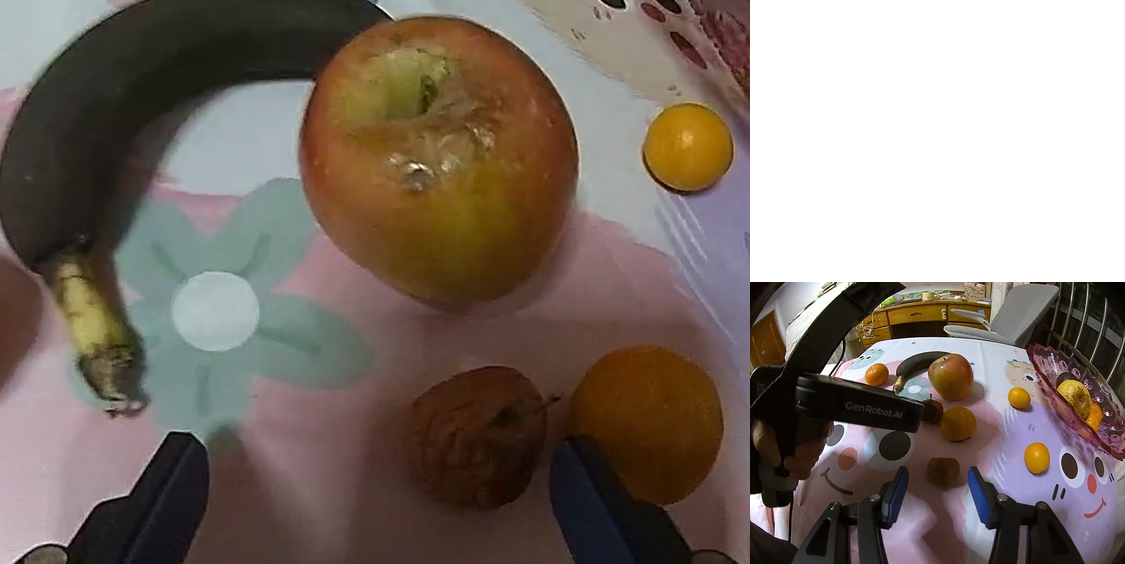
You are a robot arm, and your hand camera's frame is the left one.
depth reading for the wrinkled red fruit at pixel (475, 449) = 11.6 centimetres
the wrinkled red fruit at pixel (475, 449) width across = 2.9 centimetres
